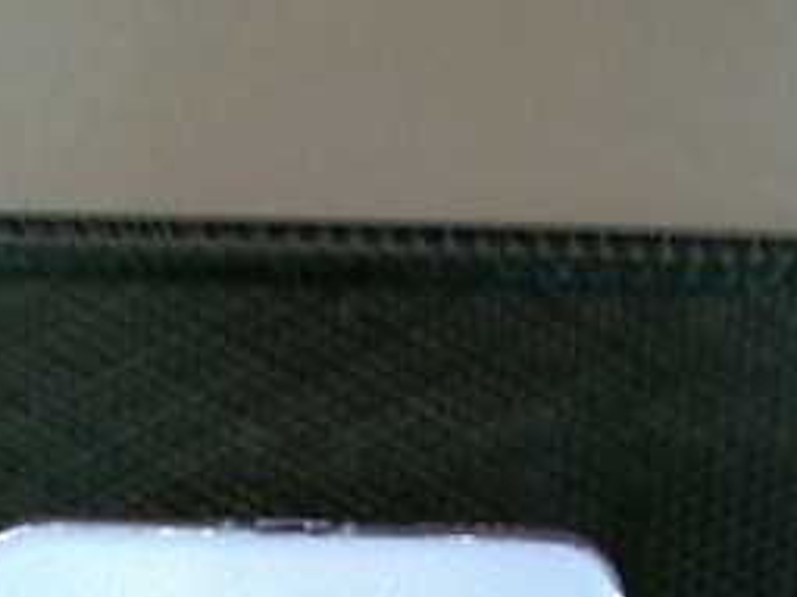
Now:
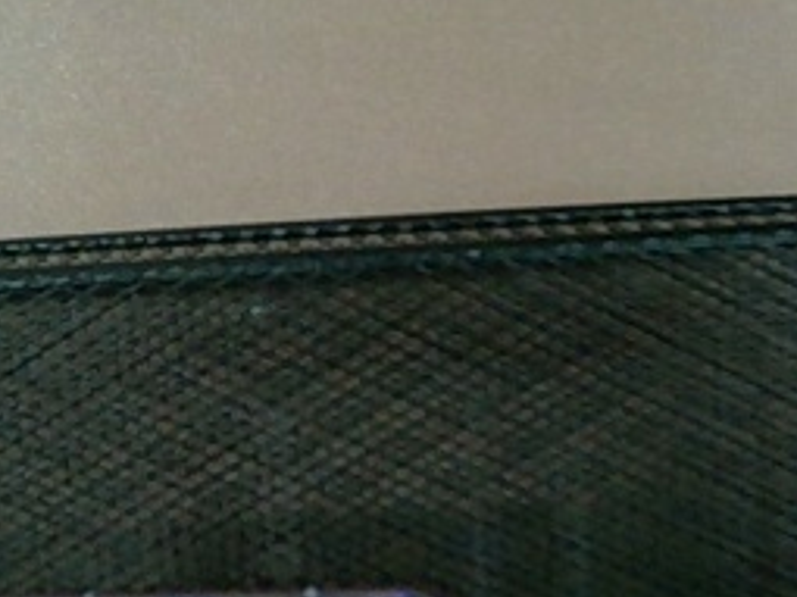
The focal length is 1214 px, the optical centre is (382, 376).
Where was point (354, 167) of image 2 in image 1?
[402, 170]
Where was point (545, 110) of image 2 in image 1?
[591, 132]
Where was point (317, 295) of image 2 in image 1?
[348, 288]
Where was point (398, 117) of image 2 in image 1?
[449, 125]
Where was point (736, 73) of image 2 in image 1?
[775, 113]
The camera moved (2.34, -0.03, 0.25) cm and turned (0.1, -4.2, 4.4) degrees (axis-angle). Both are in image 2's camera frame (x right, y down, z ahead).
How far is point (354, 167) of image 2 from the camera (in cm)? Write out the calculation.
Same point in image 1: (402, 170)
Lens distortion: small
Corrected for the turn = (402, 170) rotated by (-0.1, 4.2, -4.4) degrees = (475, 167)
Disparity in x = 475 − 354 = 121 px
Pixels from centre = 475 − 382 = 93 px
Depth = (focal length × move right − pixels from centre × move ahead) / disparity = (1214 × 2.34 − 93 × 0.25) / 121 = (2840.76 − 23.25) / 121 = 2817.51 / 121 = 23.3 cm
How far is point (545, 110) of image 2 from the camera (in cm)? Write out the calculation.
Same point in image 1: (591, 132)
Lens distortion: small
Corrected for the turn = (591, 132) rotated by (-0.1, 4.2, -4.4) degrees = (664, 112)
Disparity in x = 664 − 545 = 119 px
Pixels from centre = 664 − 382 = 282 px
Depth = (focal length × move right − pixels from centre × move ahead) / disparity = (1214 × 2.34 − 282 × 0.25) / 119 = (2840.76 − 70.5) / 119 = 2770.26 / 119 = 23.3 cm
